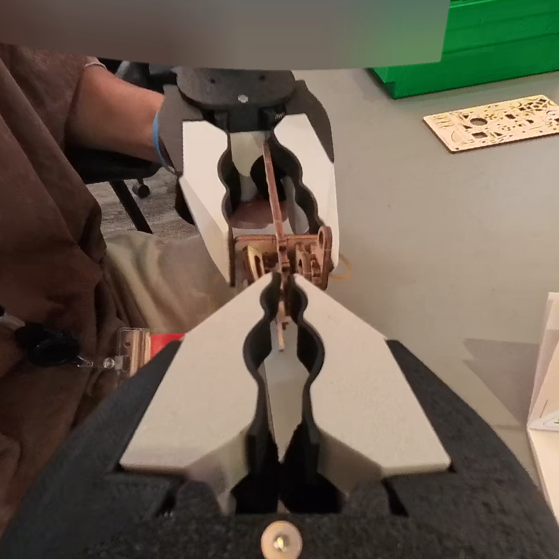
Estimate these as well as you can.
The distance between the lens and pixel 499,150 is 16.1 inches.
The Euclidean distance from pixel 523,295 to pixel 499,150 measures 8.7 inches.
From the viewpoint of this photo, pixel 504,524 is 2.0 inches away.
The picture puts pixel 249,307 at a depth of 4.3 inches.
Pixel 483,258 lies at roughly 12.0 inches from the camera.
The front-to-back separation from pixel 6,442 back to pixel 523,295 is 2.2 inches.
The vector from pixel 249,307 to pixel 483,258 has a length of 10.9 inches.
Measured in 3D, the distance from pixel 170,249 to pixel 6,442 is 9.5 inches.
